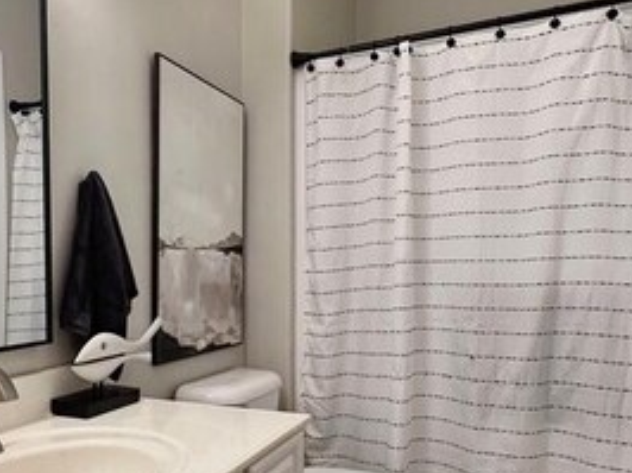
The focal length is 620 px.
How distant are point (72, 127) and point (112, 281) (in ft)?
1.23

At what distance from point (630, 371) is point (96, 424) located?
1.55 metres

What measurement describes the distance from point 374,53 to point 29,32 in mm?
1279

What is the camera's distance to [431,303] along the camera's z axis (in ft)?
7.15

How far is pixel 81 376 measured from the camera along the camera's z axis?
4.36ft

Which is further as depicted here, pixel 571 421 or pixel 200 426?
pixel 571 421

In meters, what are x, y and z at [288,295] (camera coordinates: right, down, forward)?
(-0.12, 0.23, 2.27)

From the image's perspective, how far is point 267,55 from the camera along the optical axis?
2328 millimetres

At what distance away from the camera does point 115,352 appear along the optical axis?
1.36 metres

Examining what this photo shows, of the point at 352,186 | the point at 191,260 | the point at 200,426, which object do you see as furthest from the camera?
the point at 352,186

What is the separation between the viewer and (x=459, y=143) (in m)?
2.19

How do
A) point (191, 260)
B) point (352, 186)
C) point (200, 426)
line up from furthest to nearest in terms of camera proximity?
point (352, 186) → point (191, 260) → point (200, 426)

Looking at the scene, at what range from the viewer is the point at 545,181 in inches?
81.4

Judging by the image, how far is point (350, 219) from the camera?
2.27 m

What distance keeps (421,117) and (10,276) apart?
1494 mm

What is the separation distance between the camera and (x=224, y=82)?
2.21m

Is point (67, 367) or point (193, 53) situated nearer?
point (67, 367)

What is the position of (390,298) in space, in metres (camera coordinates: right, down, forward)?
(0.24, 0.22, 2.18)

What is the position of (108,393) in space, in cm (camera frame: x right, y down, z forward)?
(-49, 37, 136)

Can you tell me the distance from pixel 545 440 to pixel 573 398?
0.55ft

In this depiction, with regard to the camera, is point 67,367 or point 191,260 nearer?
point 67,367

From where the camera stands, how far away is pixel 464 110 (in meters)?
2.19

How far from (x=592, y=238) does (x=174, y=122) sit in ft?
4.26
